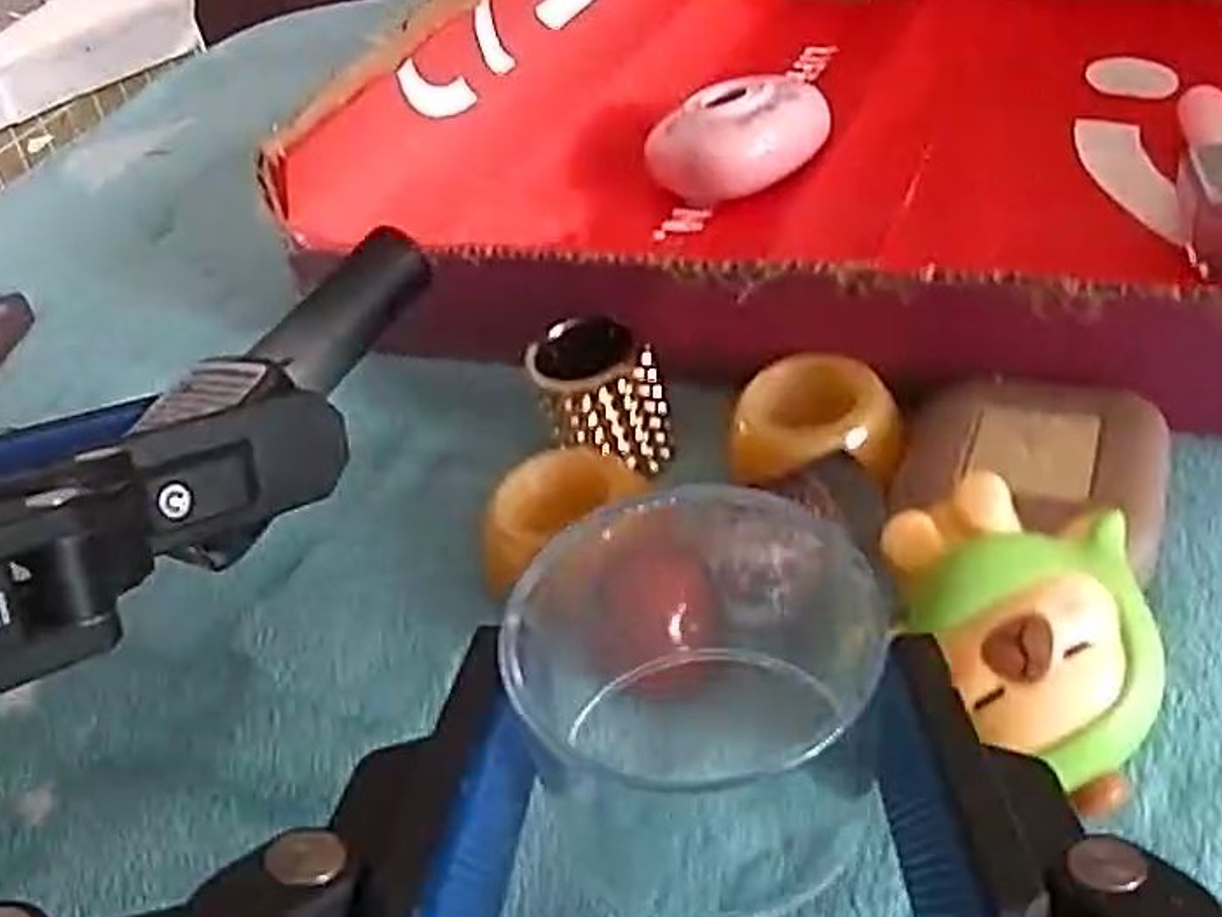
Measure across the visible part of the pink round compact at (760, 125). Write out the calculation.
Real size ≈ 5.4 cm
Edges: (655, 179), (822, 95)
Apparent size = sqrt((822 - 655)^2 + (179 - 95)^2) = 187 px
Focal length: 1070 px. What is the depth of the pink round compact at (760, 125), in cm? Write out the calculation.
Depth = focal length * real size / apparent size = 1070 * 5.4 / 187 = 30.9 cm
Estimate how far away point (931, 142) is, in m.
0.309
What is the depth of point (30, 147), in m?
0.776
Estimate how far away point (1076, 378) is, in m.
0.196
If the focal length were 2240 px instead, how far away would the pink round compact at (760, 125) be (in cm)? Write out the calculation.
Depth = focal length * real size / apparent size = 2240 * 5.4 / 187 = 64.7 cm
